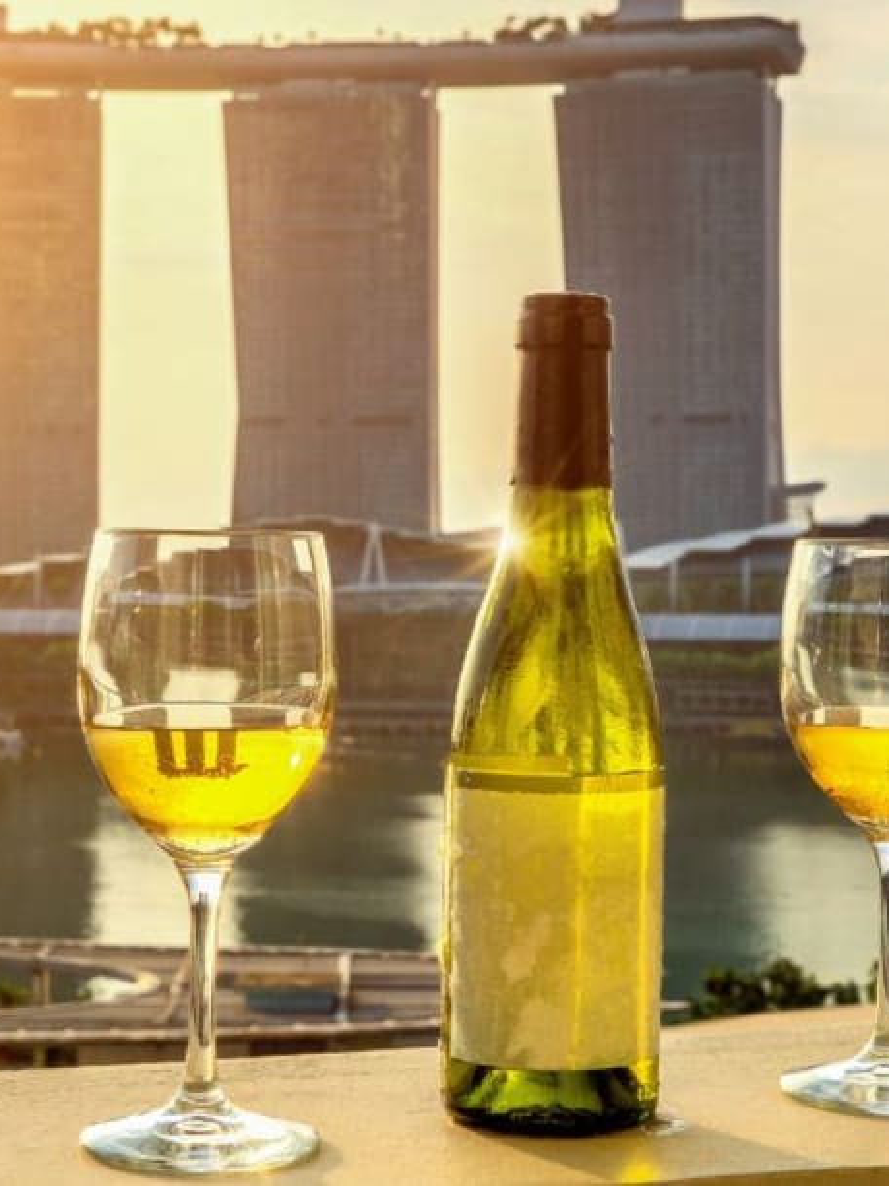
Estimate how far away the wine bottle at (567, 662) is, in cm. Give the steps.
Opposite edges: (551, 291), (551, 1132)
Actual size ≈ 29.5 cm
Size in the image = 1132 − 291 = 841 px
Focal length ≈ 4560 px
Depth = focal length × actual size ÷ size in the image = 4560 × 29.5 ÷ 841 = 160.0 cm
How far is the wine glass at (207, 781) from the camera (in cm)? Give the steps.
Opposite edges: (207, 530), (207, 1177)
Actual size ≈ 22.2 cm
Size in the image = 1177 − 530 = 647 px
Depth = focal length × actual size ÷ size in the image = 4560 × 22.2 ÷ 647 = 156.5 cm
